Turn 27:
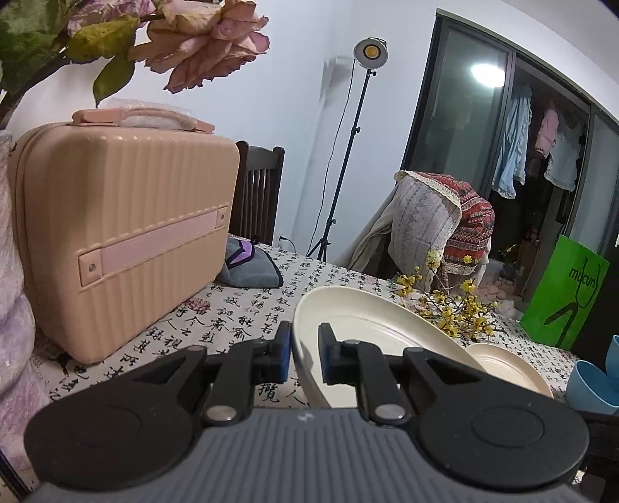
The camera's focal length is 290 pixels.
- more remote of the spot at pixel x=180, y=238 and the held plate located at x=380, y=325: The spot at pixel x=180, y=238.
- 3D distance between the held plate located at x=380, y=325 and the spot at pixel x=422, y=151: 76.9 inches.
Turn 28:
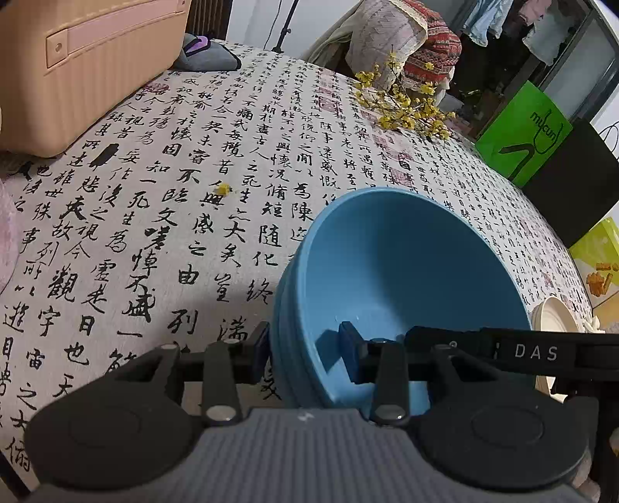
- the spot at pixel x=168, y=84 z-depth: 13.3 inches.
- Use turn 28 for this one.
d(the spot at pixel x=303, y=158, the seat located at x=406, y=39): 34.3 inches.
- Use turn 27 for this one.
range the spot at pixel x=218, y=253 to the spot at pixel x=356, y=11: 80.0 inches.
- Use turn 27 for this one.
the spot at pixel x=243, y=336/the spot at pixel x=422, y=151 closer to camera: The spot at pixel x=243, y=336.
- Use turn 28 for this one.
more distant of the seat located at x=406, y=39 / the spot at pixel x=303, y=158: The seat located at x=406, y=39.
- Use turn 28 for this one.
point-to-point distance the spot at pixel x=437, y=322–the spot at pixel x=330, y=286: 3.3 inches.
